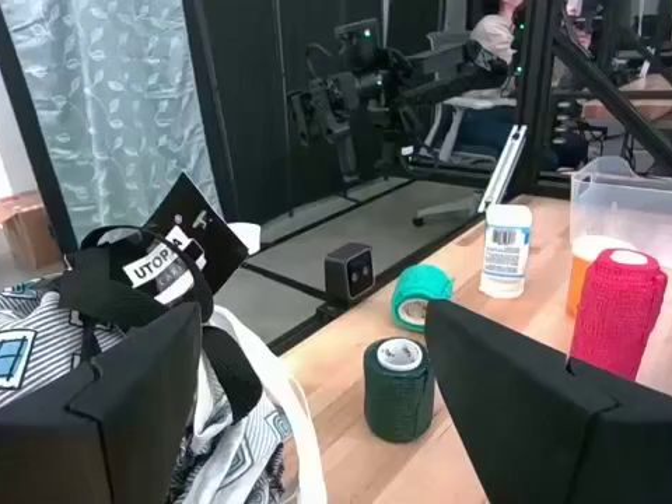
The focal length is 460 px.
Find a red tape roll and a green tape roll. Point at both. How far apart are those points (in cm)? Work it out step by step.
Red tape roll: pixel (623, 291), depth ≈ 26.6 cm
Green tape roll: pixel (399, 380), depth ≈ 27.7 cm
Offset across the image ≈ 14.2 cm
Depth offset = 27.7 − 26.6 = 1.1 cm
Distance = √(offset across the image² + depth offset²) = √(14.2² + 1.1²) = 14.2 cm
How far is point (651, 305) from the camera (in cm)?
26.5
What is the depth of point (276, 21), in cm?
276.5
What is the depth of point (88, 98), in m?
2.036
